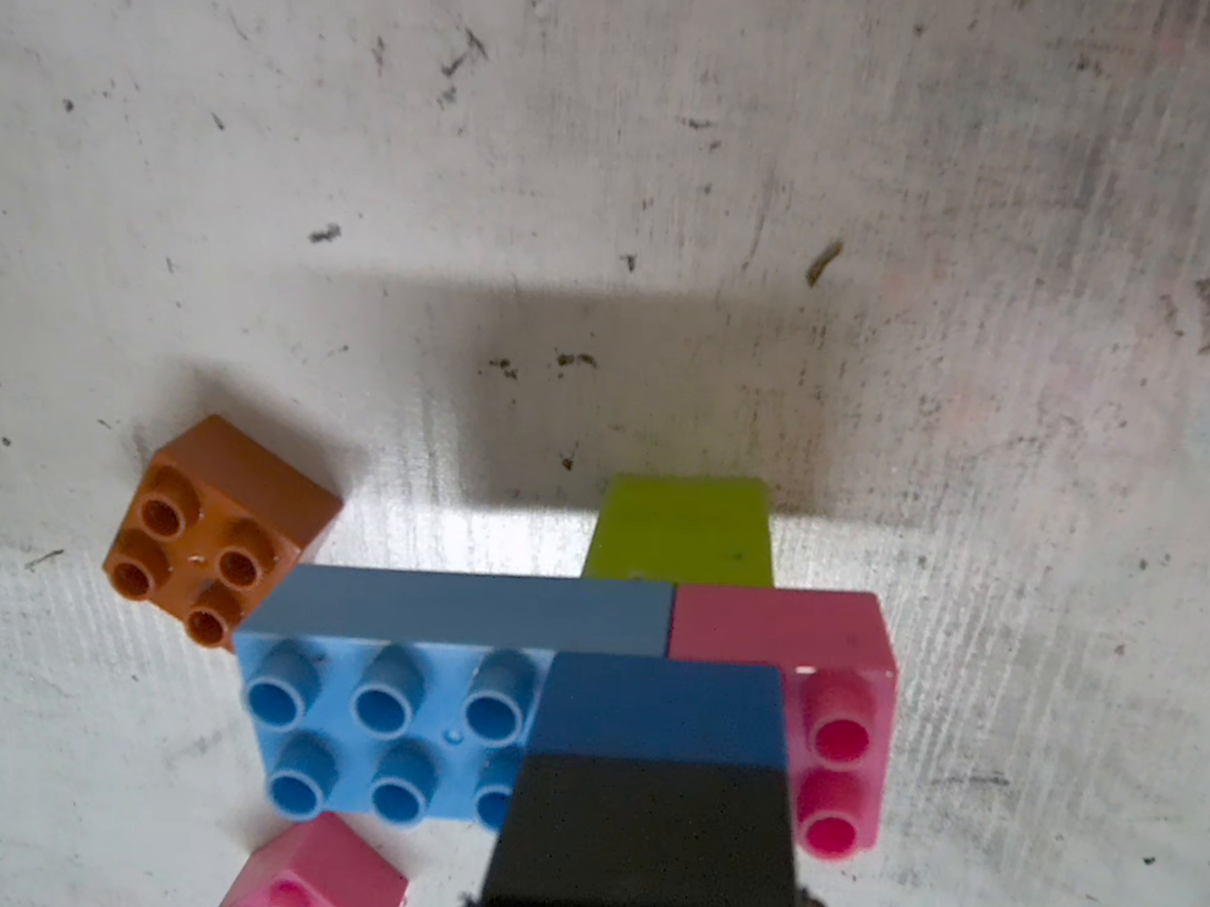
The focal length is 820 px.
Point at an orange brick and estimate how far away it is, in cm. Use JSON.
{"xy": [225, 516], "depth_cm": 15.7}
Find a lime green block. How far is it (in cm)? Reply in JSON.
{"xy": [681, 531], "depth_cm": 15.0}
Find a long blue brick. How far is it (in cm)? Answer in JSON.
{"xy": [396, 664], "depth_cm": 11.7}
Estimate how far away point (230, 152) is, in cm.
14.7
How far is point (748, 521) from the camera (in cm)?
15.2
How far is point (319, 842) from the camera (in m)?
0.203
